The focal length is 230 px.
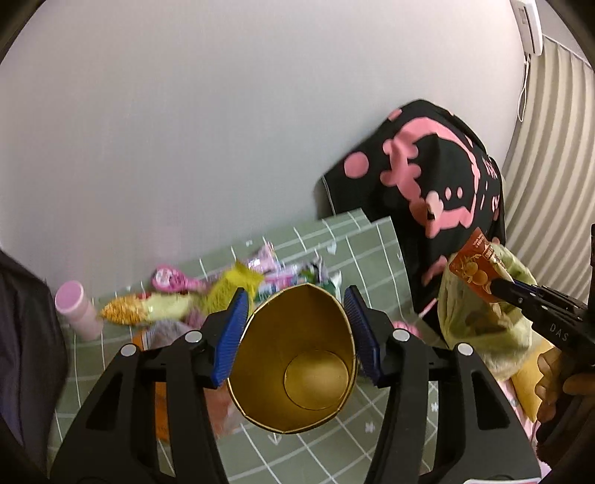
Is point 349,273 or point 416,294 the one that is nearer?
point 349,273

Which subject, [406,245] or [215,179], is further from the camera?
[406,245]

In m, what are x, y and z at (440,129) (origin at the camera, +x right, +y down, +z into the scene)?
(0.267, -0.198, 0.319)

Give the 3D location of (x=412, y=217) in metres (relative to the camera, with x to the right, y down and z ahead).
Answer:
(0.198, -0.035, 0.347)

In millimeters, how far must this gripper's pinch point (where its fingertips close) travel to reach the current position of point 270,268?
161

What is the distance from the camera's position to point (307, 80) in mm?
229

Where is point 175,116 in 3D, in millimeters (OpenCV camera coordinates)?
(-120, -122, 183)

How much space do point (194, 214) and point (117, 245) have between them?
0.110 m

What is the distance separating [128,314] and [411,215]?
0.436 meters

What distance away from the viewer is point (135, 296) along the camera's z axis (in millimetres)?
232

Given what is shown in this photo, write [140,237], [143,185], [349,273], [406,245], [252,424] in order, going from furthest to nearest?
1. [406,245]
2. [349,273]
3. [140,237]
4. [143,185]
5. [252,424]

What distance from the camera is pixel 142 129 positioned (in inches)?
6.74

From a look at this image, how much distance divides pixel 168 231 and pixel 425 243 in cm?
39.7

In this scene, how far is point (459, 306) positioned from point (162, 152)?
418 millimetres

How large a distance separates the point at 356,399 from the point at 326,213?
0.954ft

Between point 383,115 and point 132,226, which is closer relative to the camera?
point 132,226

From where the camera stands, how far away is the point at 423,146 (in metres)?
0.312

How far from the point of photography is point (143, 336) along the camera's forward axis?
0.171 meters

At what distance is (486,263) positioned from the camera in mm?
162

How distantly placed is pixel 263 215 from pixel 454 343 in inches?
13.01

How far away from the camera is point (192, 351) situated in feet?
0.210

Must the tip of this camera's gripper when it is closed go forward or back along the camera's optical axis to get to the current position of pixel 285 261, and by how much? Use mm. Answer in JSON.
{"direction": "forward", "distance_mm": 176}

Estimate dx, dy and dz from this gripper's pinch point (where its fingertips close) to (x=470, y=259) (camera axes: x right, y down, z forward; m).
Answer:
(0.174, -0.014, 0.046)

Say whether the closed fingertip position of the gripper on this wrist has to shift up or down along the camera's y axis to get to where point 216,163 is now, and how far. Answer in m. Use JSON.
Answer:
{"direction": "up", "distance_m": 0.120}

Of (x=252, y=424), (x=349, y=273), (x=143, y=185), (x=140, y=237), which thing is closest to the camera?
(x=252, y=424)

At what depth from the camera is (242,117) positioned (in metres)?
0.222

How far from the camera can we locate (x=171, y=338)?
18.6 cm
